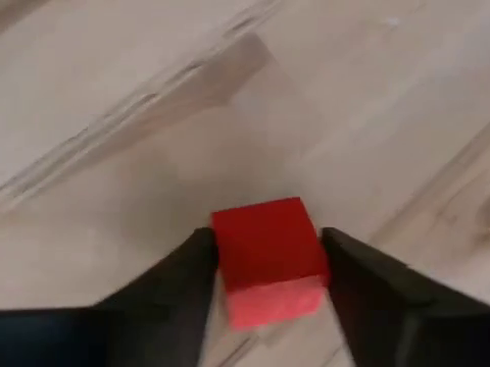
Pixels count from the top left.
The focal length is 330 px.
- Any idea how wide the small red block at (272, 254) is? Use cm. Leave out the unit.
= 3.0
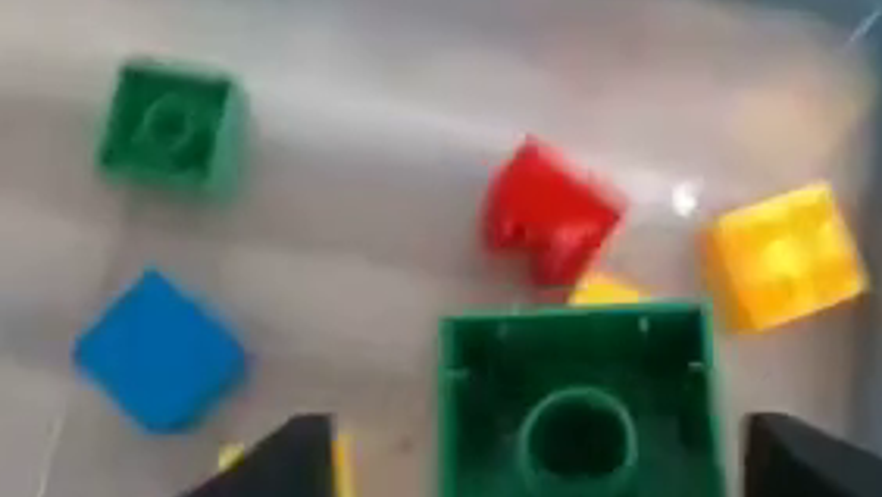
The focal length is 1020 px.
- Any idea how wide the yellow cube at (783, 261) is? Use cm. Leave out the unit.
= 3.9
